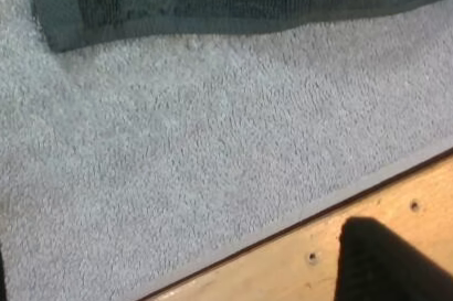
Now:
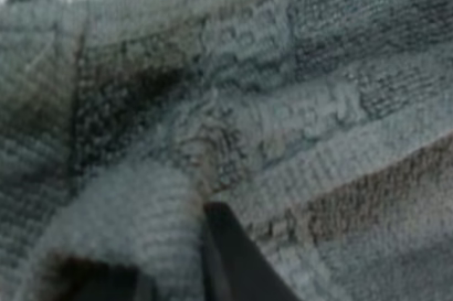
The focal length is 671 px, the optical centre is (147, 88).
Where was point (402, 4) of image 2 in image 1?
out of view
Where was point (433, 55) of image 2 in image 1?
out of view
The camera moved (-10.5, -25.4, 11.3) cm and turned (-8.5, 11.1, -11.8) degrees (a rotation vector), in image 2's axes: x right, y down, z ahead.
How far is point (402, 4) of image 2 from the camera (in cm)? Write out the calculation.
Same point in image 1: out of view, so can't triangulate
Estimated depth ≈ 13.2 cm
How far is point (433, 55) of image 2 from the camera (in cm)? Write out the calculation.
Same point in image 1: out of view, so can't triangulate
Estimated depth ≈ 13.6 cm
